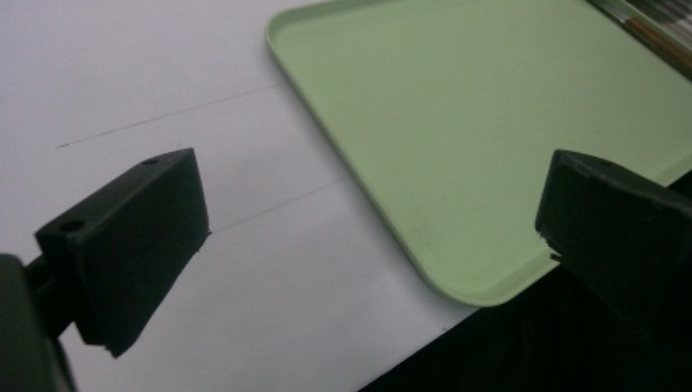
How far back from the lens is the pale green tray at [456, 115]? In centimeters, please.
26.7 centimeters

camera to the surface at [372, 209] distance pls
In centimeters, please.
22.0 centimeters

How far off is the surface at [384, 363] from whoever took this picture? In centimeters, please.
17.8 centimeters

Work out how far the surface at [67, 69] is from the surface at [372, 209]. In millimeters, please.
231 millimeters

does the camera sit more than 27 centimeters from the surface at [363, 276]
no

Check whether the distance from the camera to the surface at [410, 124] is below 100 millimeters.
no

